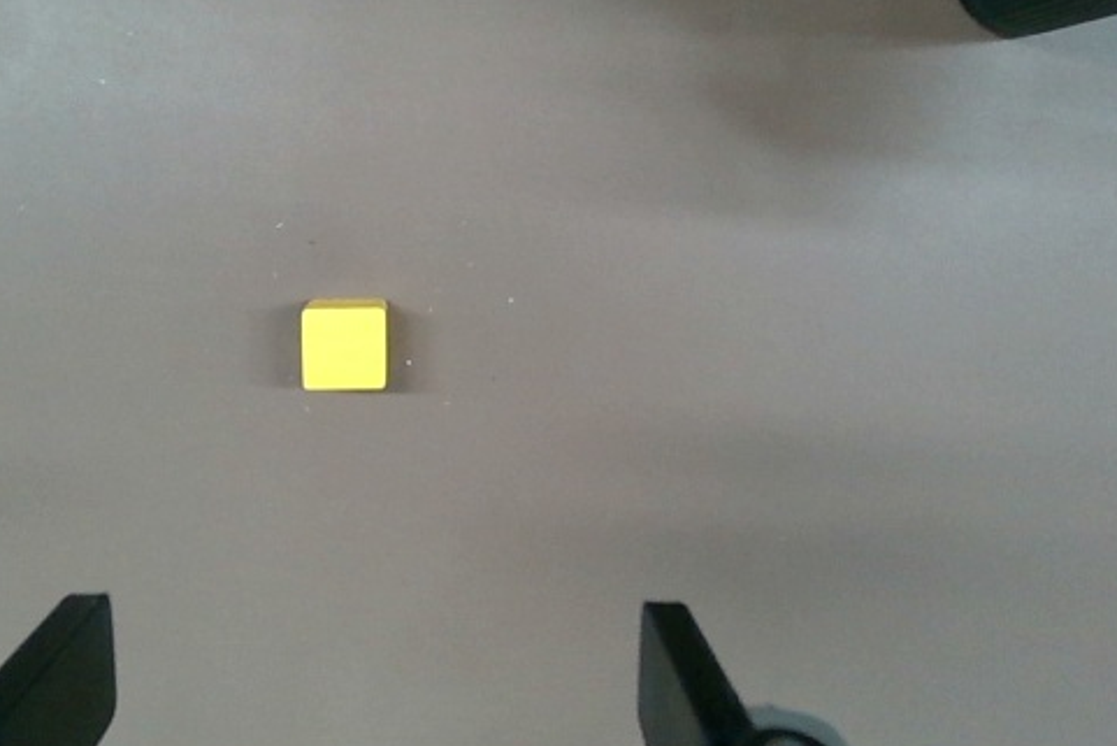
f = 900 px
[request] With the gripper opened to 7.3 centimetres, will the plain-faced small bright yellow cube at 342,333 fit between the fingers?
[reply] yes
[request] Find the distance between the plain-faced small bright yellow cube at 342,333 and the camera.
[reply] 53.9 centimetres
